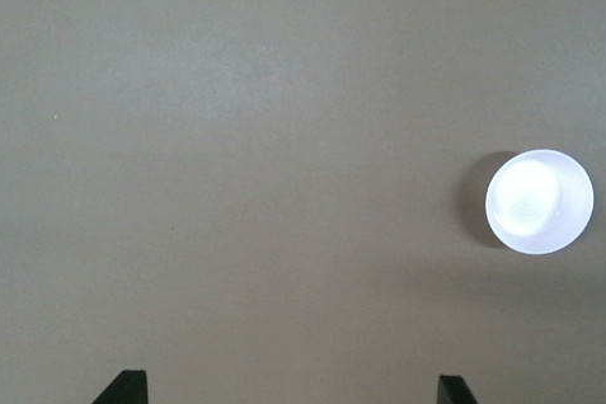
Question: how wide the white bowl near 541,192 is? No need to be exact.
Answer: 12 cm.

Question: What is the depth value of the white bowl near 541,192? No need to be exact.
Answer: 59 cm.

